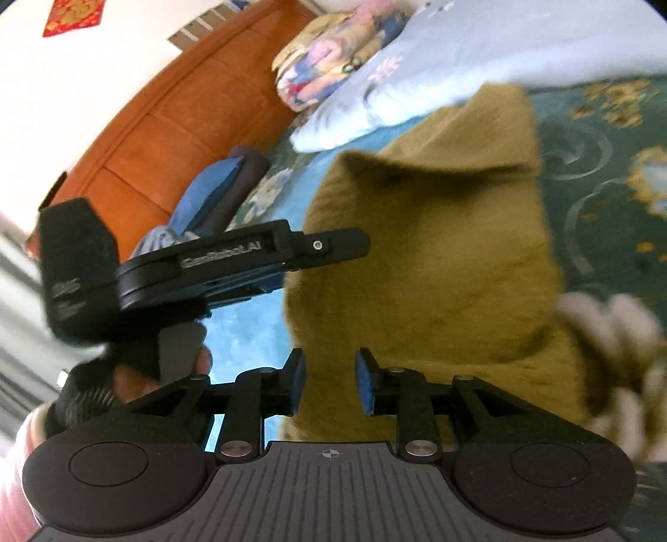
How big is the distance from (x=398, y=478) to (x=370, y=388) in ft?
0.142

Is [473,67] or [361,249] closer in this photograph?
[361,249]

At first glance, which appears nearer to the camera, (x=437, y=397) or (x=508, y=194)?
(x=437, y=397)

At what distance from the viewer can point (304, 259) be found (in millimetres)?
155

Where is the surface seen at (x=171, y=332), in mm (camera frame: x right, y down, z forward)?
(-84, 25, 150)

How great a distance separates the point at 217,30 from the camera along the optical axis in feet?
3.262

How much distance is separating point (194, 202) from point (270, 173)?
0.260m

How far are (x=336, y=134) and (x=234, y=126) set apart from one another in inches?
27.77

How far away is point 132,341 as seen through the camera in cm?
13.7

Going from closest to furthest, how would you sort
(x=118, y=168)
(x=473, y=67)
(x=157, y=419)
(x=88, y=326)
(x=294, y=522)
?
(x=294, y=522) < (x=157, y=419) < (x=88, y=326) < (x=473, y=67) < (x=118, y=168)

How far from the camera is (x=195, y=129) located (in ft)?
3.287

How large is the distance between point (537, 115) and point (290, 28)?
147.1cm

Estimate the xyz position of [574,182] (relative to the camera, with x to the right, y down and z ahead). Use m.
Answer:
(0.205, -0.086, 0.192)

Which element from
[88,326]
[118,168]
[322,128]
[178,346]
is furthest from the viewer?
[118,168]

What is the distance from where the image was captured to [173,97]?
3.102 feet

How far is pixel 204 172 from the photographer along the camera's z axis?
3.071 ft

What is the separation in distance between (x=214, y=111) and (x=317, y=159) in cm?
66.8

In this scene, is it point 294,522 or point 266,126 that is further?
point 266,126

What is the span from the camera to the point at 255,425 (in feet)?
0.214

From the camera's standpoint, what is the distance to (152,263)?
0.108m

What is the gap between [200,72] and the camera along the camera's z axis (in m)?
0.982

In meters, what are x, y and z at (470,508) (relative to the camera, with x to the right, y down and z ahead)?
(0.024, 0.039, 0.040)

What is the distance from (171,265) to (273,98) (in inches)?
52.04
